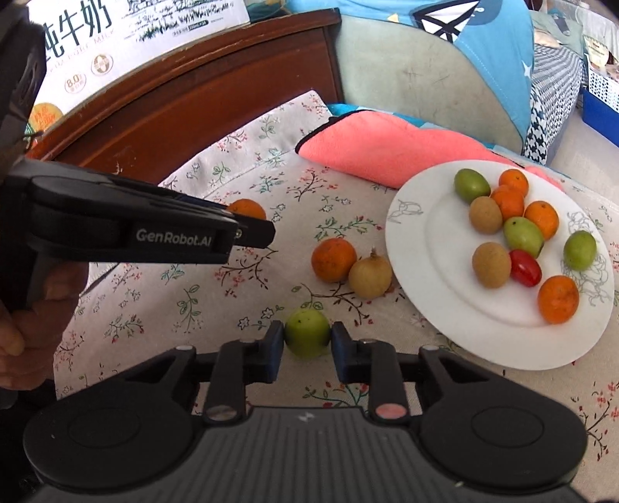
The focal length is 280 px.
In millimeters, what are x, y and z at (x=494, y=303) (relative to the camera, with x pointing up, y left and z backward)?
(-28, -125, -159)

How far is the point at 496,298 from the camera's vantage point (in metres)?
0.161

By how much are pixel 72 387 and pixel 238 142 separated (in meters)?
0.347

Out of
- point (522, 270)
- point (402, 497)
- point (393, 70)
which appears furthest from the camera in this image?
point (393, 70)

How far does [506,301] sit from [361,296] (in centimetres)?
10.2

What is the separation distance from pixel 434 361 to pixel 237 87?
1.279ft

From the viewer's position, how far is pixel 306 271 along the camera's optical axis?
0.717 feet

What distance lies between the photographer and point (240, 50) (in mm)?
301

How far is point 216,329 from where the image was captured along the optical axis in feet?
0.667

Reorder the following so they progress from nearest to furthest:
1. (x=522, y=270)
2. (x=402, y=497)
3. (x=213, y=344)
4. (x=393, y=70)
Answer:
1. (x=402, y=497)
2. (x=522, y=270)
3. (x=213, y=344)
4. (x=393, y=70)

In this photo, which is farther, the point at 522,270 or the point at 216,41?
the point at 216,41

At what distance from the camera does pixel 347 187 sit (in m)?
0.280

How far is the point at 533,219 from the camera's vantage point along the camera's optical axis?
169 mm

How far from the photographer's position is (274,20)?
288 mm

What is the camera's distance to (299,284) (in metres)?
0.213

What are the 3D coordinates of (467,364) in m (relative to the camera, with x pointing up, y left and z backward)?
(-0.031, -0.048, -0.072)

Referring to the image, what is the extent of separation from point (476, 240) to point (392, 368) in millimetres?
166

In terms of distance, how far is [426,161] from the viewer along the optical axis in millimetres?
251

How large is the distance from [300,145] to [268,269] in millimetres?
157

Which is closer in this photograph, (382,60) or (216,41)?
(216,41)

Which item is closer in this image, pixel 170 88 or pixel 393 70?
pixel 170 88

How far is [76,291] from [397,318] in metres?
0.183

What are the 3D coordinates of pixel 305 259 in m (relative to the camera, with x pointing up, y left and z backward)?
(0.001, -0.001, -0.227)
